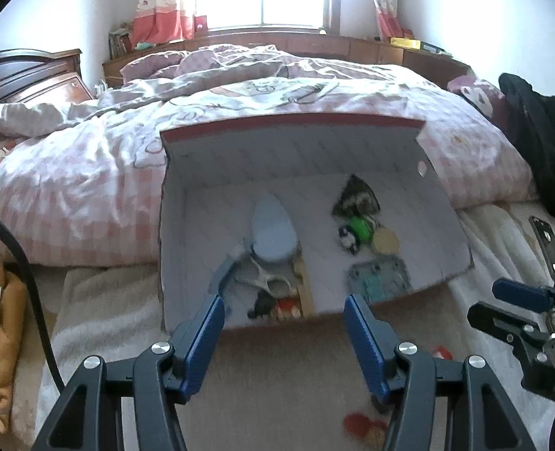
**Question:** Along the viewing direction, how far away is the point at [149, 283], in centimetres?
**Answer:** The point at [149, 283] sits about 24.3 cm away.

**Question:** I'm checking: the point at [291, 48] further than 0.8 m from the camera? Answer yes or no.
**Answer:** yes

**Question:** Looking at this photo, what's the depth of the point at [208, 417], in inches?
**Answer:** Looks like 5.7 in.

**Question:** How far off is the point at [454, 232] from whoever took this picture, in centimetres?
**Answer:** The camera is 21.5 cm from the point at [454, 232].

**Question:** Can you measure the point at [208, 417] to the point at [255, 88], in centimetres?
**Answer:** It's about 47.0 cm.

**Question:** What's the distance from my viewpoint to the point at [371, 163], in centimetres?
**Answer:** Around 28.6 cm.

